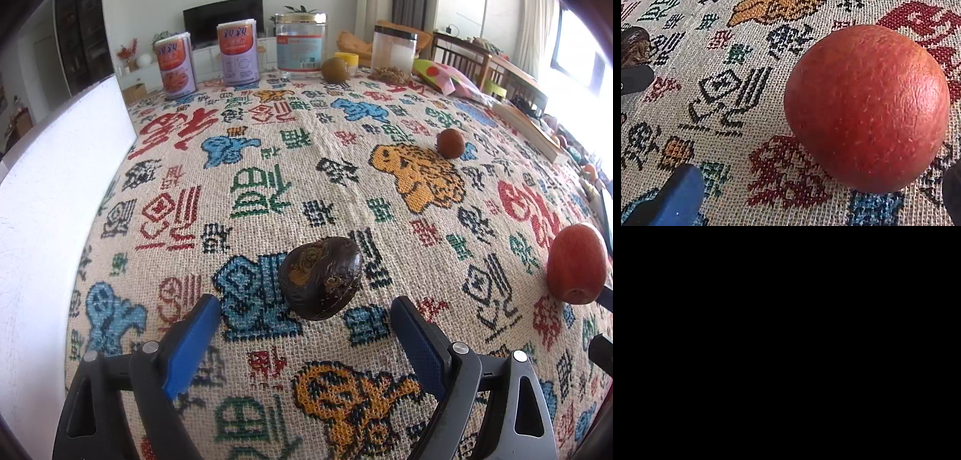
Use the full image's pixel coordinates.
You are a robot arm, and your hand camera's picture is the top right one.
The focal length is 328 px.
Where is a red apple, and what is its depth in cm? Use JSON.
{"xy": [867, 108], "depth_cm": 11.0}
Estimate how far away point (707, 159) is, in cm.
17.0
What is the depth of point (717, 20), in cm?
26.8
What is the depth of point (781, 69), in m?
0.211
